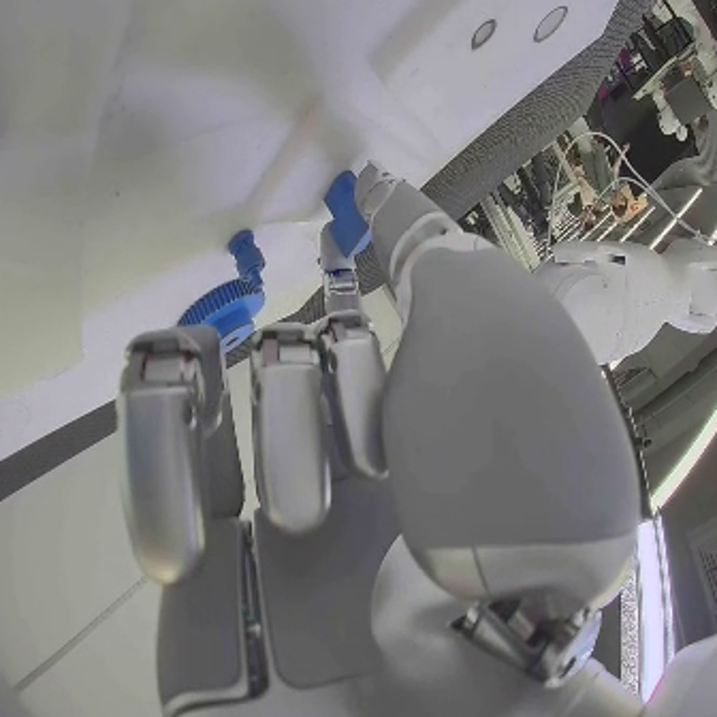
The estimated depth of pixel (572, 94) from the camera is twenty-four centimetres.
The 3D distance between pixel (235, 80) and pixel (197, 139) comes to two centimetres.
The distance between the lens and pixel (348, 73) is eight centimetres.
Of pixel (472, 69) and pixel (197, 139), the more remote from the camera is pixel (472, 69).
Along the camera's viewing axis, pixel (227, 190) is nine centimetres out.
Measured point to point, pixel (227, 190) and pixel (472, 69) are eleven centimetres apart.
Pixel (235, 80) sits six centimetres from the camera.
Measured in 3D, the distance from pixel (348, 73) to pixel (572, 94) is thirty-nine centimetres.
